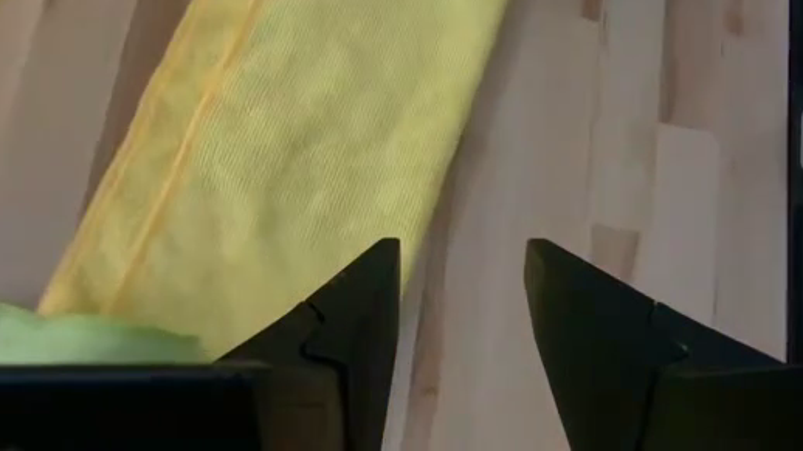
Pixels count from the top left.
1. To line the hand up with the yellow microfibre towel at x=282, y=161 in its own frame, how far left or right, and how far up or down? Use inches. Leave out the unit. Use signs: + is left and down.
(+3.4, +1.1)
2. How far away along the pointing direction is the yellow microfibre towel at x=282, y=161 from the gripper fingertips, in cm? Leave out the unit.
15.6
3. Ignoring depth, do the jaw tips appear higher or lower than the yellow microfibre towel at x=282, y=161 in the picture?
lower
